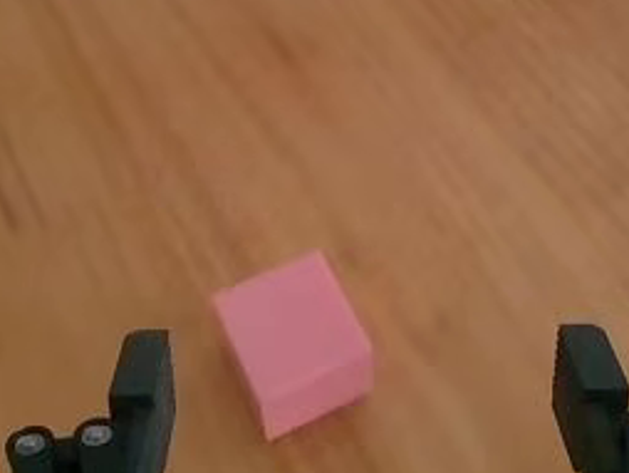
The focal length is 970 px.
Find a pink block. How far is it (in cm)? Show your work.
Position in the image: (295, 335)
Edges: (268, 270), (327, 412)
Apparent size = sqrt((327 - 268)^2 + (412 - 270)^2) = 154 px
Real size ≈ 4.0 cm
Depth = focal length * real size / apparent size = 970 * 4.0 / 154 = 25.2 cm
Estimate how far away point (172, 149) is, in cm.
30.7
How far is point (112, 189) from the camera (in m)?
0.298
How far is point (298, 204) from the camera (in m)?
0.293
